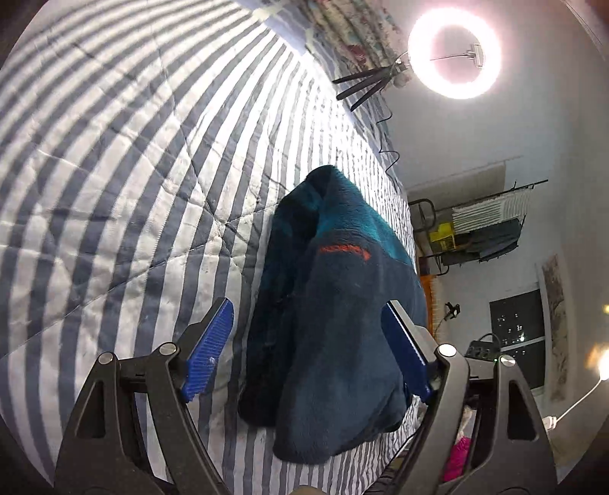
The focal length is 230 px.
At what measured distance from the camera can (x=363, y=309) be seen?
133 mm

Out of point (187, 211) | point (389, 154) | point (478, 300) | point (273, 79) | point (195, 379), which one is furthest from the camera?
point (478, 300)

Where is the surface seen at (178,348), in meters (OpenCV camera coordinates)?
(-0.046, 0.039, 0.069)

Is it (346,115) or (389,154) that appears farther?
(389,154)

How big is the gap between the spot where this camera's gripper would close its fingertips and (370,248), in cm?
5.6

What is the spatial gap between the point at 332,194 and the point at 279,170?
0.247ft

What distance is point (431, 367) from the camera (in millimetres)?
64

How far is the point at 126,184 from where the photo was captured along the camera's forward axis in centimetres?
9.9

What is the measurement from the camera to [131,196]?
0.101 m

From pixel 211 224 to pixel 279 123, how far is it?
15.5 centimetres

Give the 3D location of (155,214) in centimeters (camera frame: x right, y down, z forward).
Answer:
(-8.5, -1.5, 11.2)

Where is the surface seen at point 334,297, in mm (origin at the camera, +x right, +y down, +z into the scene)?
(16, 32, 128)

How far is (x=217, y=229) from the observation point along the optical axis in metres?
0.147

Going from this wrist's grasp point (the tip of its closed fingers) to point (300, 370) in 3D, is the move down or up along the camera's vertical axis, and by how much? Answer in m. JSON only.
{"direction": "down", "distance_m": 0.033}

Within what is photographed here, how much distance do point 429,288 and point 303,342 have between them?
1.865 meters

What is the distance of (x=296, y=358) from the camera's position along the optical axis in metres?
0.115

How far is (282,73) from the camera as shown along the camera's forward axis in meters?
0.272

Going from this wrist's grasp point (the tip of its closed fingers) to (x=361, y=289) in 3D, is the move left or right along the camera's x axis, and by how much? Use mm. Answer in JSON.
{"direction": "right", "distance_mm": 34}

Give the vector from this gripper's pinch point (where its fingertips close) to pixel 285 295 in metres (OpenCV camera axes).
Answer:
(-0.013, 0.003, 0.028)

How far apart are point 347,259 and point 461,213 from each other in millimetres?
2178

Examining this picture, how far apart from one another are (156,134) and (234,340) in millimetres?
142

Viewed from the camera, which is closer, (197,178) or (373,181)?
(197,178)

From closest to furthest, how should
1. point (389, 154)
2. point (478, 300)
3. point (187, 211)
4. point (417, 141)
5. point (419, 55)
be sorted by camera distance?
1. point (187, 211)
2. point (419, 55)
3. point (389, 154)
4. point (417, 141)
5. point (478, 300)

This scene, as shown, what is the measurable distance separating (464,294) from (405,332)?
358.4 centimetres

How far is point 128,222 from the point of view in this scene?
9.8 centimetres

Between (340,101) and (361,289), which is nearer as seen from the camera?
(361,289)

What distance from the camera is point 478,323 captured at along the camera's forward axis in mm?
2529
